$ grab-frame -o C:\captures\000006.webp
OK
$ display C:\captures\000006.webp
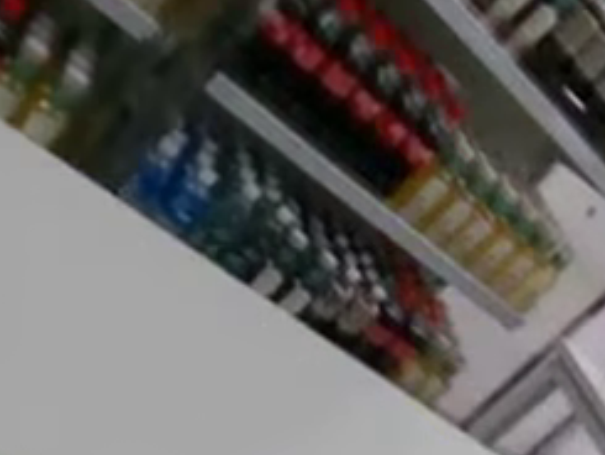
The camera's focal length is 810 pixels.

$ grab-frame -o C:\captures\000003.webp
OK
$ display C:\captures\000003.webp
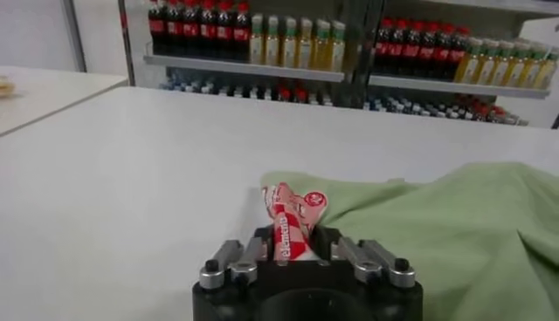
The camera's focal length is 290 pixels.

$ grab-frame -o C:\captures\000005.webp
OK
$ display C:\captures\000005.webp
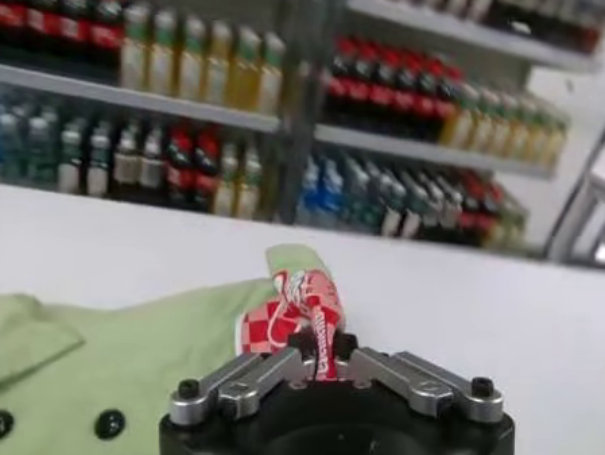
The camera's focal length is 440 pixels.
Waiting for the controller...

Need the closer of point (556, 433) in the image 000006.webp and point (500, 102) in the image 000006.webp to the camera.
point (500, 102) in the image 000006.webp
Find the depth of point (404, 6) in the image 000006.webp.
Maybe 1.69 m.
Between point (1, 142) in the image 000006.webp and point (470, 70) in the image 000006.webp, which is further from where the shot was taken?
Point (470, 70) in the image 000006.webp lies farther out.
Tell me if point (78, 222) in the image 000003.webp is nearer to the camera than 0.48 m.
Yes
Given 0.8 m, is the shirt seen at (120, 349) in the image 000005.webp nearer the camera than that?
Yes
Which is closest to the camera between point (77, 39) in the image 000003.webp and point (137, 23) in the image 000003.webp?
I'd say point (137, 23) in the image 000003.webp.
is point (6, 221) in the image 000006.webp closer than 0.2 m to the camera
No
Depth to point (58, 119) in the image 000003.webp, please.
I'd estimate 0.38 m.
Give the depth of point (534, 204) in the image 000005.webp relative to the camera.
Maybe 1.63 m.
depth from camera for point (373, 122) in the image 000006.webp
I'd estimate 1.49 m.
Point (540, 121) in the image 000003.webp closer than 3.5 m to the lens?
Yes
